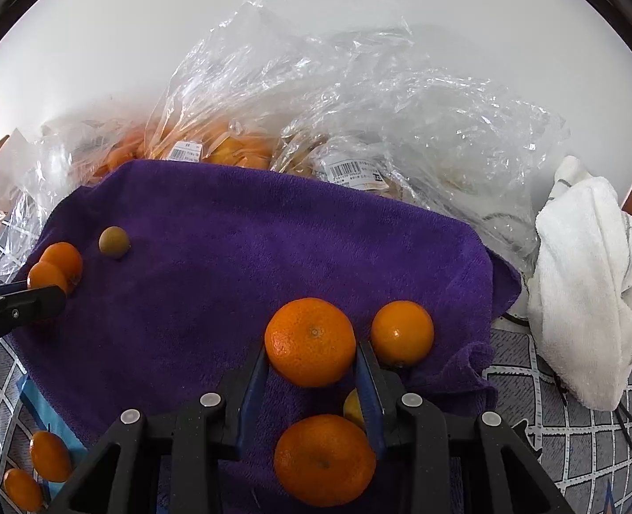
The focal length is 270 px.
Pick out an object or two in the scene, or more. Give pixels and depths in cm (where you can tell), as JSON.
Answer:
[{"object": "greenish fruit", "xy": [114, 242], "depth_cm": 16.7}, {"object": "smooth orange fruit", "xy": [402, 333], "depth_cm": 12.1}, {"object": "yellowish fruit", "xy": [353, 408]}, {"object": "white grid", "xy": [571, 442]}, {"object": "white cloth", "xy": [584, 279]}, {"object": "larger mandarin", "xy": [310, 340], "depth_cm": 10.3}]

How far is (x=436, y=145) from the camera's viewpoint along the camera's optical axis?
22.5 centimetres

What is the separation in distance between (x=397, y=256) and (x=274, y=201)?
9.8cm

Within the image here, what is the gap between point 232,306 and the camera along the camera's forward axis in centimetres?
15.5

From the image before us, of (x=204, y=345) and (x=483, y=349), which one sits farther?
(x=204, y=345)

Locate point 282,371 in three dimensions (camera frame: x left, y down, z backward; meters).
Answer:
(0.014, 0.046, -0.103)

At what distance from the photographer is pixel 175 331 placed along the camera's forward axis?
141mm

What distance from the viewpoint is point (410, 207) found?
6.96 inches

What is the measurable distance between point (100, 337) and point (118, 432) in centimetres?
11.8

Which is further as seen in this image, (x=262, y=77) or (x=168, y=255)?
(x=262, y=77)

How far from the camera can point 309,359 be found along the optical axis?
10.0cm

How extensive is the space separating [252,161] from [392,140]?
0.130 m

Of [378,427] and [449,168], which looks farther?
[449,168]

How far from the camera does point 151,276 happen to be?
167 millimetres

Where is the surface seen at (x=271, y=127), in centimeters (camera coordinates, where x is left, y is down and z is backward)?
(4.5, -13.6, -26.1)

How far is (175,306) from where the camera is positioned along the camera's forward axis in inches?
5.98

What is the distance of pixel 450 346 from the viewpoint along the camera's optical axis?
11.7cm

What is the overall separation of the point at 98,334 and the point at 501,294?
27.9 cm
